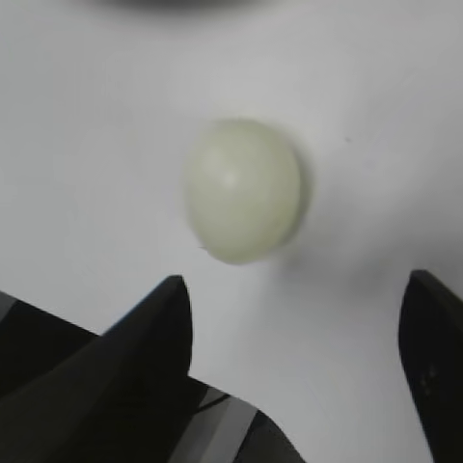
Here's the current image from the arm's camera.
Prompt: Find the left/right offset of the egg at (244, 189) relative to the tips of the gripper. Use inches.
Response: 0.7 in to the left

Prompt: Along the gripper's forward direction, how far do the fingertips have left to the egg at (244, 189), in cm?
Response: Approximately 5.6 cm

